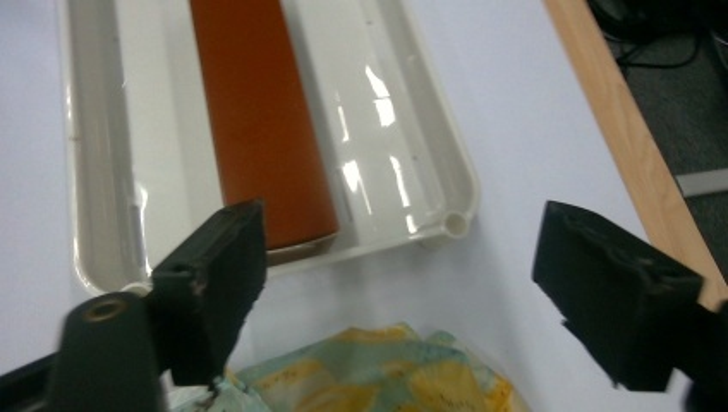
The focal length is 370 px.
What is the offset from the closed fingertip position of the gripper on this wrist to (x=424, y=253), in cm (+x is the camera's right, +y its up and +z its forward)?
(3.1, -2.4, 12.8)

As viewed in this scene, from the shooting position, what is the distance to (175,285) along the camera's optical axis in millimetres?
64

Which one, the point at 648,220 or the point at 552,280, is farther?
the point at 648,220

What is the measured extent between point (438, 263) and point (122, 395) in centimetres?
21.1

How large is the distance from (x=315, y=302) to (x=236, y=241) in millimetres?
145

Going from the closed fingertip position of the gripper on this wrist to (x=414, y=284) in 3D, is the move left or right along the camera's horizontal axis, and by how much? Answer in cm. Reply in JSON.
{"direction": "right", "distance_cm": 2.3}

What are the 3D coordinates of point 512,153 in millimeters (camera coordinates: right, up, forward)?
(112, 39, 279)

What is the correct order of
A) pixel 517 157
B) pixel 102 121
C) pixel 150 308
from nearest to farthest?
pixel 150 308, pixel 102 121, pixel 517 157

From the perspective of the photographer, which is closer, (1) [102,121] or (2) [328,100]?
(1) [102,121]

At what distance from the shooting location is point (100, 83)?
0.713 feet

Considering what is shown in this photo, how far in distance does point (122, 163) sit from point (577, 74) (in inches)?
14.82

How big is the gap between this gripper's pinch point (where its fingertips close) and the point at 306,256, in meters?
0.09

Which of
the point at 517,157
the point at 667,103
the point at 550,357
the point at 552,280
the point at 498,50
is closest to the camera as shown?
the point at 552,280

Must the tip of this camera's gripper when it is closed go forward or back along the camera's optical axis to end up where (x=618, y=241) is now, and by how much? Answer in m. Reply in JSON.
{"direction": "back", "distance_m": 0.040}

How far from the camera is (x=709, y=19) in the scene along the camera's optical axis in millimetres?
1345

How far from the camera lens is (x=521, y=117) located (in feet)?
0.96

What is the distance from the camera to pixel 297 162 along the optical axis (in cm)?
17.7

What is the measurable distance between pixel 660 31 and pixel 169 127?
1658 mm

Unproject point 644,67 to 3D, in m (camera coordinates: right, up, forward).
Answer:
(0.971, 0.476, 1.277)

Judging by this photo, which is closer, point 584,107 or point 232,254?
point 232,254

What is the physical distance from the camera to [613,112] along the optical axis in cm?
34.2

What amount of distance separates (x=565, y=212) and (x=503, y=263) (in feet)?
0.58

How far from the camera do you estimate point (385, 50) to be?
276mm

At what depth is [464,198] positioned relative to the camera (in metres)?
0.22

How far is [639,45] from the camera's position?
130.5 cm

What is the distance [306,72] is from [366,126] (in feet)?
0.19

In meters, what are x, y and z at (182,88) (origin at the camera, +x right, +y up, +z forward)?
(-0.115, 0.075, 0.238)
